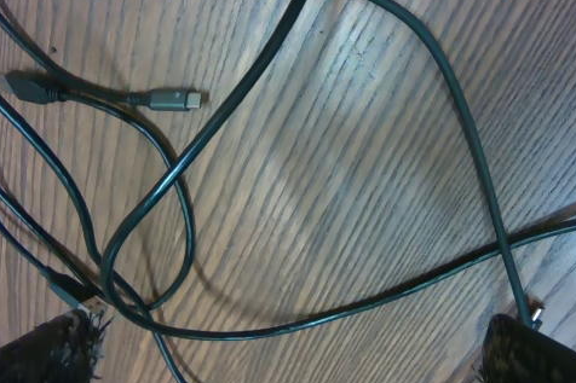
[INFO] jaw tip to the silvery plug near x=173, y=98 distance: 14.3 cm
